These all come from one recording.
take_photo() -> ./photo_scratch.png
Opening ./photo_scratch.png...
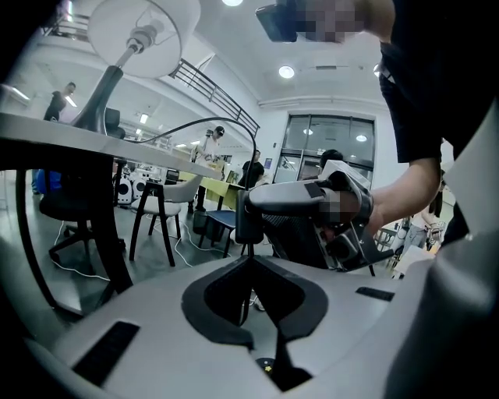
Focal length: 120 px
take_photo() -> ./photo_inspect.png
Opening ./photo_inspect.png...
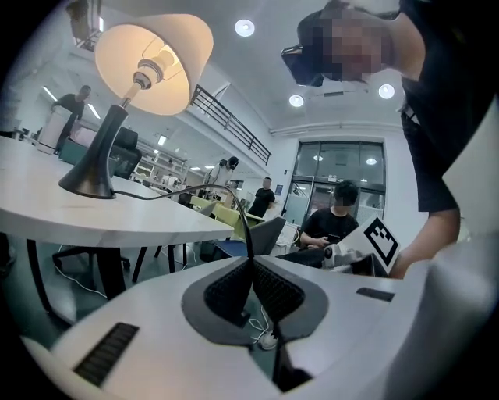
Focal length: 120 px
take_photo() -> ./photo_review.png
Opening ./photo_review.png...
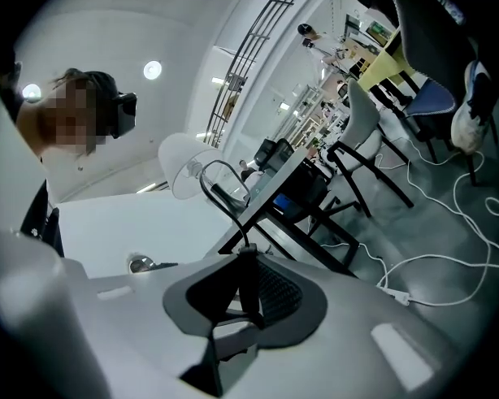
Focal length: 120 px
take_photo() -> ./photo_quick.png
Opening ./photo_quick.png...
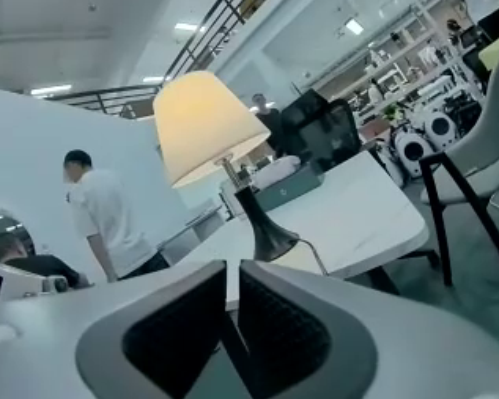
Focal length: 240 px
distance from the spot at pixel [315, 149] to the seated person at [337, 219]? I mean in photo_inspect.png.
4.65 m
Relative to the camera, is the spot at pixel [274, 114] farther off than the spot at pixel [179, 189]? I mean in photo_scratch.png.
yes
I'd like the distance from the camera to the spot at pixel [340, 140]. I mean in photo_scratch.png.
3.41 m
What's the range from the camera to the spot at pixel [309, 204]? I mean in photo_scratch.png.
0.11 m
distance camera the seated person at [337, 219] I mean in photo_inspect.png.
0.91 m
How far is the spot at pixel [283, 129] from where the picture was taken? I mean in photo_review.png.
3.23 m
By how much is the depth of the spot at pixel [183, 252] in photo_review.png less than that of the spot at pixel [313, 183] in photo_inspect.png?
2.26 m
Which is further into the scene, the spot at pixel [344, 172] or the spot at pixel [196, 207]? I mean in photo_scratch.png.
the spot at pixel [196, 207]
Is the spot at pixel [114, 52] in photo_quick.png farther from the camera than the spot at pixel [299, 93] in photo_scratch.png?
yes
